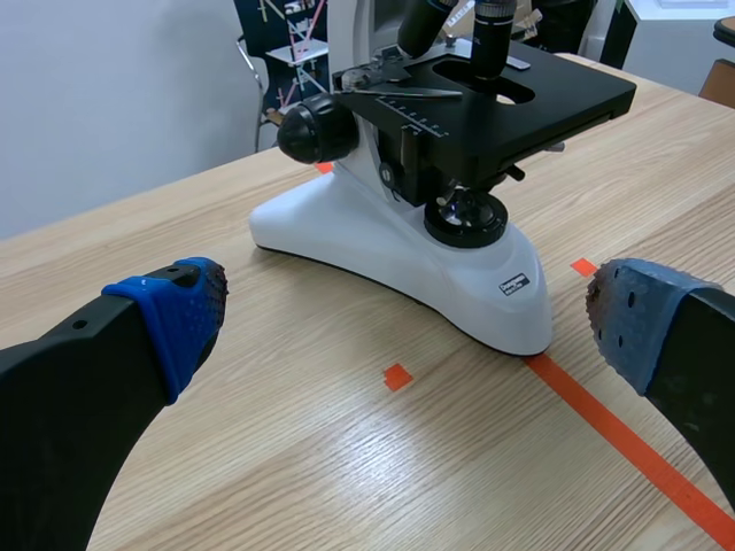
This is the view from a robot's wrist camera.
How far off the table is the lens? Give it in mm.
301 mm.
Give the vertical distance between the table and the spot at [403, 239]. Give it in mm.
63 mm.
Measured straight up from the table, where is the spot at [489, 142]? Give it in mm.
186 mm.
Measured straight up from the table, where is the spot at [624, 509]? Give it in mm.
0 mm.
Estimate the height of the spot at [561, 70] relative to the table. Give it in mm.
188 mm.
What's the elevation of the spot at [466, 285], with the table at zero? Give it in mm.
59 mm.
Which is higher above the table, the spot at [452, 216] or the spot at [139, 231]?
The spot at [452, 216].
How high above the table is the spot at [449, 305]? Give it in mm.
33 mm.
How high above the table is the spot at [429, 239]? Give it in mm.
73 mm.
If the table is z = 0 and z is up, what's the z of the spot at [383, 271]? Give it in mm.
32 mm.
